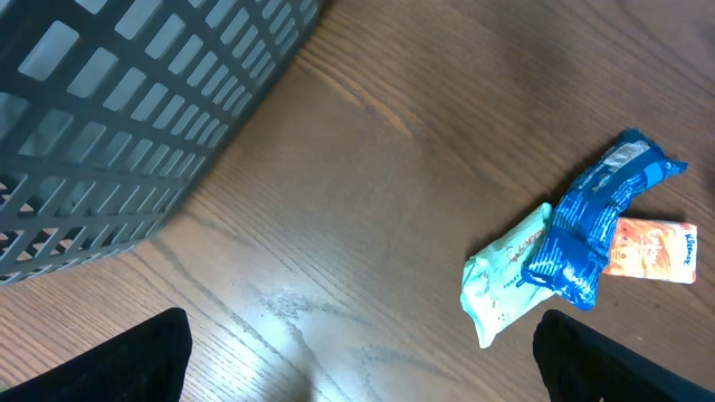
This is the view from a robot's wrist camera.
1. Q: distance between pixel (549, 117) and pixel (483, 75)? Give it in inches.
3.1 inches
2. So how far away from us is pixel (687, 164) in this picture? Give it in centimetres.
32.4 centimetres
